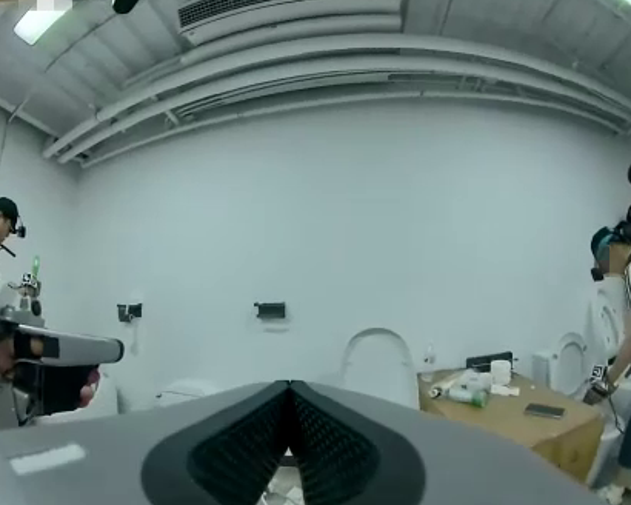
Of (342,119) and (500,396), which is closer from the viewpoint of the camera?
(500,396)

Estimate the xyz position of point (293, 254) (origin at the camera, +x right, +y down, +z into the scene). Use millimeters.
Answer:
(-134, 13, 1392)

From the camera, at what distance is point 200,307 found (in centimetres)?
139.9

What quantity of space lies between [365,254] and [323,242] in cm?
25.5

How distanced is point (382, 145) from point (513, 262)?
112.2 cm

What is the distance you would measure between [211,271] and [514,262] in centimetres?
194.7

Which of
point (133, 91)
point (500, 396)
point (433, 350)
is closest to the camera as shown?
point (500, 396)

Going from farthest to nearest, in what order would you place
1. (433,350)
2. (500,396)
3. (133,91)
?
(133,91), (433,350), (500,396)

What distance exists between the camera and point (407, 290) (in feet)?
4.210

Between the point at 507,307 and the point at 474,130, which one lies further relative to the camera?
the point at 474,130

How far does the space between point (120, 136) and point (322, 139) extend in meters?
2.024

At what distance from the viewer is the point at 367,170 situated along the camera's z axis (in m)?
1.442

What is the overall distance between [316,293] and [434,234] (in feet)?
2.591

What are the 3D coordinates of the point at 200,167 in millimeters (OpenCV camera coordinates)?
(-848, -653, 1582)

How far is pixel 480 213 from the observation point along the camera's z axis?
1314 mm

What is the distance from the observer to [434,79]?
4.738 ft

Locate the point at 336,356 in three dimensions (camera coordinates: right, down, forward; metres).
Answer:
(0.125, 0.598, 1.263)

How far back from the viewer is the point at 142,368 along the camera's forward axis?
53.51 inches

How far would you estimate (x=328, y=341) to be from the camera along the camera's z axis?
1284 mm

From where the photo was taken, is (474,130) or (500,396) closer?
(500,396)

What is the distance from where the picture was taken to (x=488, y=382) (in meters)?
0.857

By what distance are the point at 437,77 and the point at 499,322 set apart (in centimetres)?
173.8

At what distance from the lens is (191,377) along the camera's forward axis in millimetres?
1317
